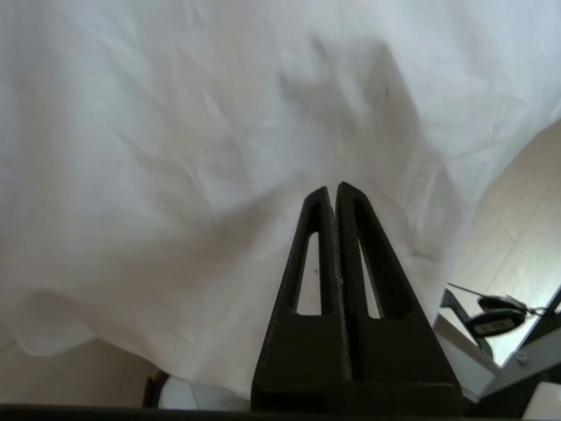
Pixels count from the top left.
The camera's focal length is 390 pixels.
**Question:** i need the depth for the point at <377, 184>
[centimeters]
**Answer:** 13.7 cm

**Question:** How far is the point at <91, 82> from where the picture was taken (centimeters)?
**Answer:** 10.7 cm

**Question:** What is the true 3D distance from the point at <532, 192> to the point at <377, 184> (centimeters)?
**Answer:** 128.6 cm

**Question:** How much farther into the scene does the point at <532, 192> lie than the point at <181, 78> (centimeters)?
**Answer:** 106.0 cm

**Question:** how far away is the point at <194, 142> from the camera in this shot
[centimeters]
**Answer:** 11.5 cm

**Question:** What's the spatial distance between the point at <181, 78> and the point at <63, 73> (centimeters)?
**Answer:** 3.1 cm

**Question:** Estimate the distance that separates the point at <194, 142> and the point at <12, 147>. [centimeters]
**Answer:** 5.3 cm

